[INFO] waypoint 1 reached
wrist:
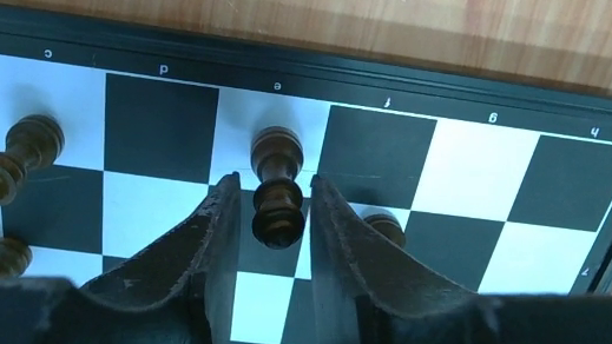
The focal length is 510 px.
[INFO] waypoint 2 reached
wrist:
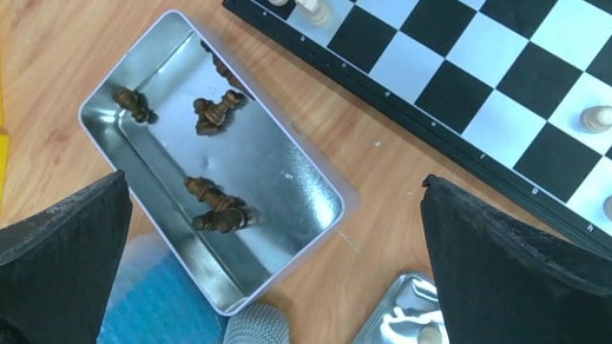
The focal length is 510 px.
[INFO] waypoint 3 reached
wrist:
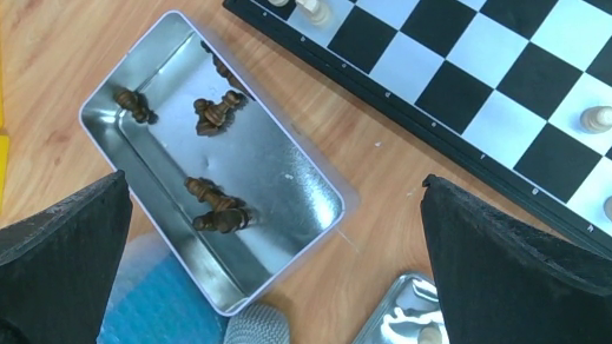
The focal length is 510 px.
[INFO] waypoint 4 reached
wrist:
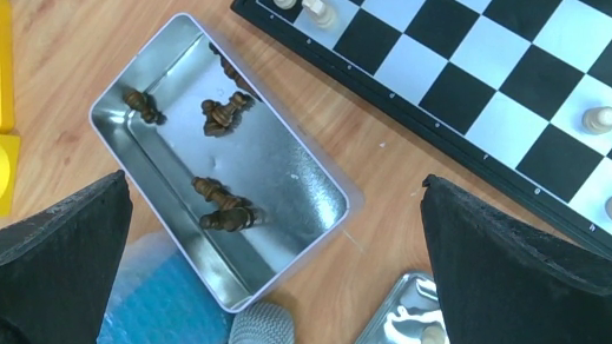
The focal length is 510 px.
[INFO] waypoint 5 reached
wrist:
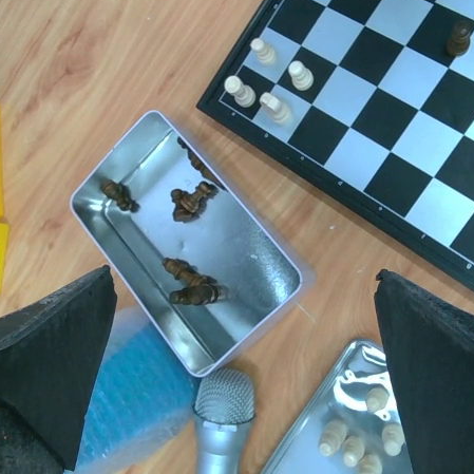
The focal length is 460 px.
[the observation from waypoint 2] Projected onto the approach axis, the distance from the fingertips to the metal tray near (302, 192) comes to four inches.
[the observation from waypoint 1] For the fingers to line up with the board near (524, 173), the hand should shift three inches to the right.
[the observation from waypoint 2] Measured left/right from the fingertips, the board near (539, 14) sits six inches to the right.
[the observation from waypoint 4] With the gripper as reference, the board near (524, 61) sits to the right.
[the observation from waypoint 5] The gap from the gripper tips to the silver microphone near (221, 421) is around nine inches.
